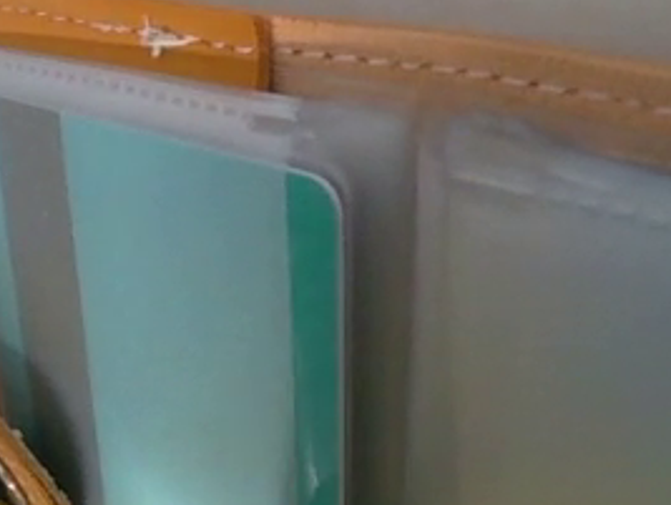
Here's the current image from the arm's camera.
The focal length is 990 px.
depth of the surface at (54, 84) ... 98 mm
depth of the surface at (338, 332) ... 86 mm
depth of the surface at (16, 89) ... 102 mm
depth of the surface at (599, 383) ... 76 mm
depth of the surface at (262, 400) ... 93 mm
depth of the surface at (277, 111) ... 84 mm
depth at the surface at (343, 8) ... 84 mm
